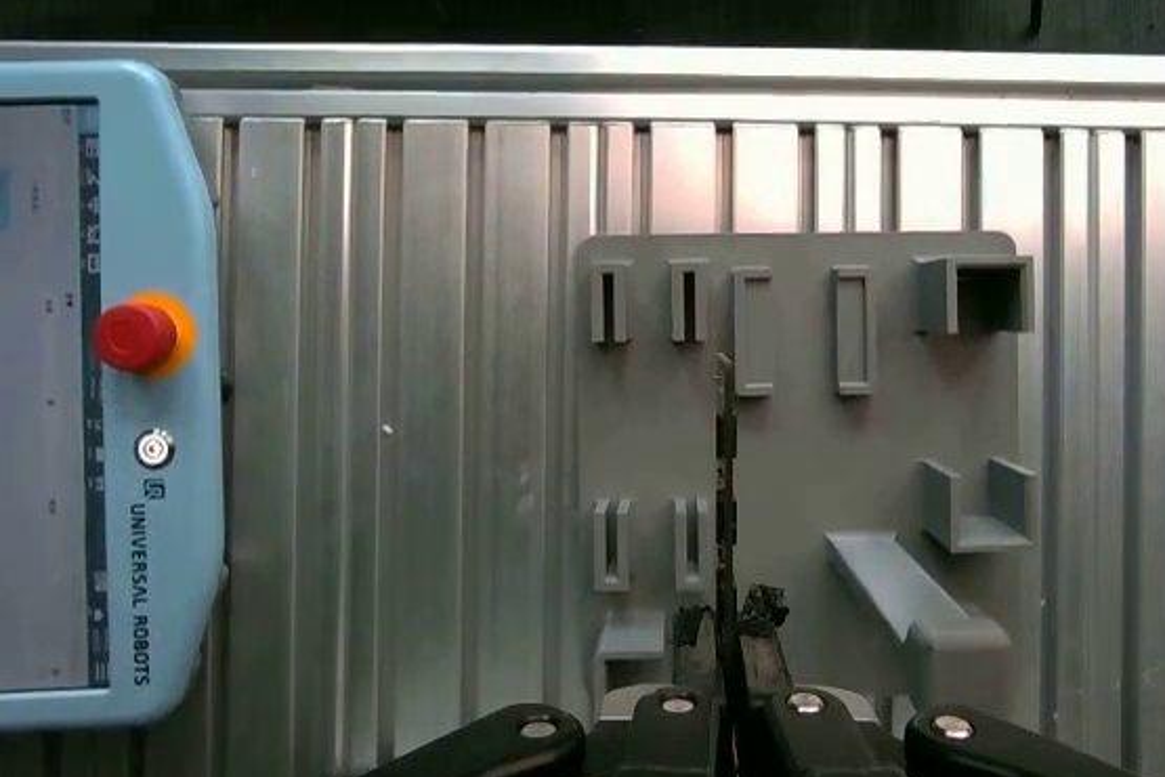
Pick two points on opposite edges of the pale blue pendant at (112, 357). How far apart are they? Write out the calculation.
Real span ≈ 29.0 cm
Endpoints: (112, 61), (112, 725)
Span in the image = 725 − 61 = 664 px
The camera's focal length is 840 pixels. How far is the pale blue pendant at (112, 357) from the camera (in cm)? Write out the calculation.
Distance from the camera = focal length × real span / span in the image = 840 × 29.0 / 664 = 36.7 cm
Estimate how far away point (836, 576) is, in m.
0.389
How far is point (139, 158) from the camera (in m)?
0.361
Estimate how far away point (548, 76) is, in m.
0.398
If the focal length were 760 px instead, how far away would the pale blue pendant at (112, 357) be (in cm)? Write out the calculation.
Distance from the camera = focal length × real span / span in the image = 760 × 29.0 / 664 = 33.2 cm
